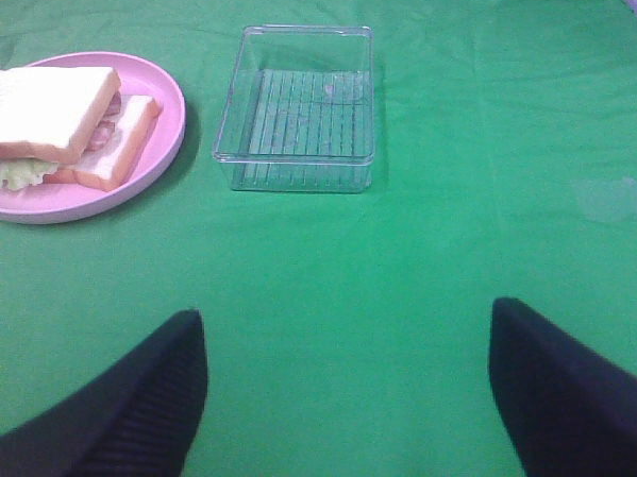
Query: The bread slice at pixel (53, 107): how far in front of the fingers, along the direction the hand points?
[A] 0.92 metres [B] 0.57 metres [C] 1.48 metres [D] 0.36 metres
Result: D
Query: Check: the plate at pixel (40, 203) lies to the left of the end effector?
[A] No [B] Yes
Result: B
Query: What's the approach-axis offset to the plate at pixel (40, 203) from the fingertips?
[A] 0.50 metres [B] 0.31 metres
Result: B
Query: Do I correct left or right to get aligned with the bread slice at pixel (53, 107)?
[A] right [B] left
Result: B
